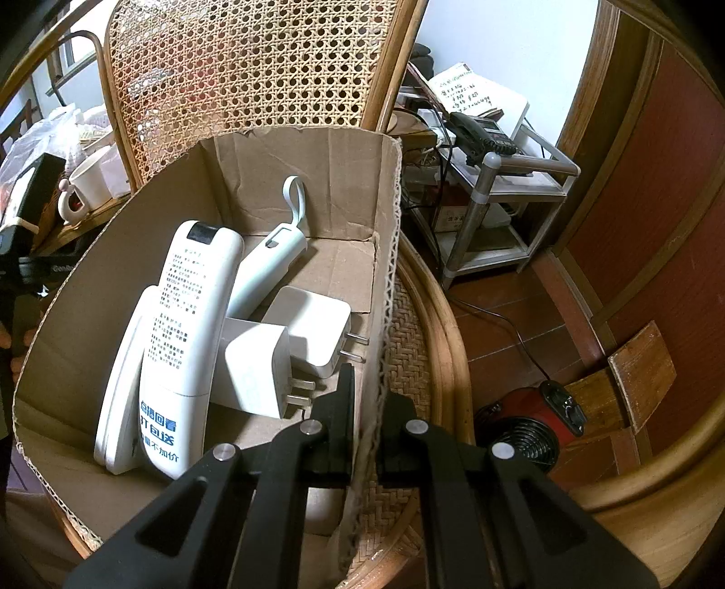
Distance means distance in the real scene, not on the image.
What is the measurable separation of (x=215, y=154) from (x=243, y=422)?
0.202 m

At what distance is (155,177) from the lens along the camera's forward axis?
13.4 centimetres

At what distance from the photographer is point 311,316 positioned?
168 millimetres

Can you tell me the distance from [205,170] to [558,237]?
1.080 m

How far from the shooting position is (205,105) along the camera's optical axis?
21.7 centimetres

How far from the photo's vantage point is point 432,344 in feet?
0.642

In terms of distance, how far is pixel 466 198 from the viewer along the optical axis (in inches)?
26.88

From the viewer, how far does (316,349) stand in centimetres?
15.7

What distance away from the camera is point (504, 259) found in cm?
73.7

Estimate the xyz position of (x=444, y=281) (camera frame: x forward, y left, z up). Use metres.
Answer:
(0.728, -0.226, 0.052)

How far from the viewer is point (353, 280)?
215mm

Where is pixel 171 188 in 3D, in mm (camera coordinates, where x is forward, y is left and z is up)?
(154, 135, 80)

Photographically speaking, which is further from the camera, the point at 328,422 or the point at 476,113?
the point at 476,113

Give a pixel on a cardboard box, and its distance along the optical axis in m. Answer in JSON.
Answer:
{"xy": [281, 172], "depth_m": 0.194}

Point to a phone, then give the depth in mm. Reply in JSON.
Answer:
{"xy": [495, 147], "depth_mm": 417}

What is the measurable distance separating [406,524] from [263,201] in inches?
10.21

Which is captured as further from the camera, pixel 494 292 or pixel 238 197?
pixel 494 292

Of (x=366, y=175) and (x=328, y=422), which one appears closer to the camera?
(x=328, y=422)

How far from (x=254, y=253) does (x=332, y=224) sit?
0.071 m

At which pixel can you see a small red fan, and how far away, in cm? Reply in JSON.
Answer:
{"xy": [526, 426], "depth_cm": 39.2}
